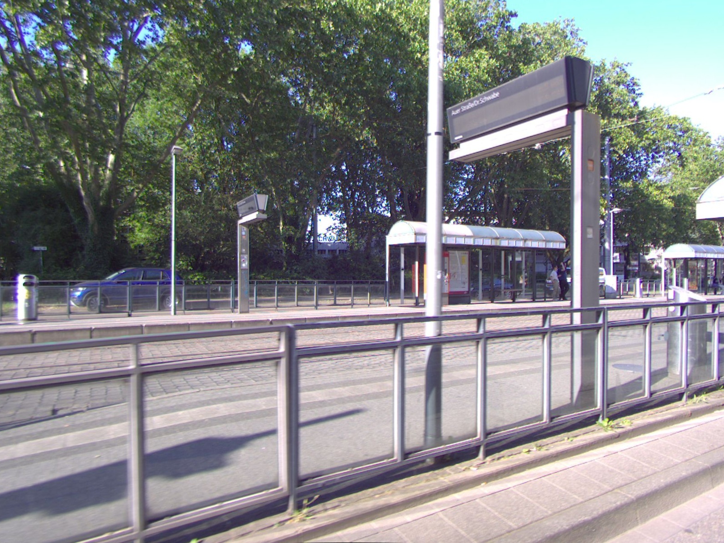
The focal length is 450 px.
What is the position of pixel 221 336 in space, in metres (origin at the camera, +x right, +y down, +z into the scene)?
(-3.28, 1.46, 10.30)

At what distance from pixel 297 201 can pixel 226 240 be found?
4620 mm

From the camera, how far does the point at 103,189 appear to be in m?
22.8

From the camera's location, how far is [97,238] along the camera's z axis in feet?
72.7

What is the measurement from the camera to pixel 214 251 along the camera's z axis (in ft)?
80.4

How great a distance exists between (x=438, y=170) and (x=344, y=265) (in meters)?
28.2

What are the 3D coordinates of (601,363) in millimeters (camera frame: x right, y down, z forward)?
(2014, 741, 3788)

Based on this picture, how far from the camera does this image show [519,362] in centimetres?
591

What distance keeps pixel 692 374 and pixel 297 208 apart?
21008 mm

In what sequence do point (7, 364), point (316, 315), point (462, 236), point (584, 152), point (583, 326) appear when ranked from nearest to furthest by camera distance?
point (583, 326), point (584, 152), point (7, 364), point (316, 315), point (462, 236)

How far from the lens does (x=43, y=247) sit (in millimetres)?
21209

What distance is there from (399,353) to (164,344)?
4807 mm

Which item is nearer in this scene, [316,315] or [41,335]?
[41,335]

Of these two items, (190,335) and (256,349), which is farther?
(190,335)

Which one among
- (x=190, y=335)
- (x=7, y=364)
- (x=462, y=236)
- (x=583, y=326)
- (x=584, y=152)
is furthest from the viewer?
(x=462, y=236)

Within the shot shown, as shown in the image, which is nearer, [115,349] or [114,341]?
[115,349]

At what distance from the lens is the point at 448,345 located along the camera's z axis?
2.92 metres

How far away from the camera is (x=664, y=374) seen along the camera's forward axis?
5352mm

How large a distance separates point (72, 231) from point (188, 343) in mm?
17739

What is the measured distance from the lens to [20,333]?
8692 millimetres

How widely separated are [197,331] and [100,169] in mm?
17824

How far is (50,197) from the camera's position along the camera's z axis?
78.6ft

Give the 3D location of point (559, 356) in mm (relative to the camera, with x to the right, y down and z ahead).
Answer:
(2810, 1164, 6423)
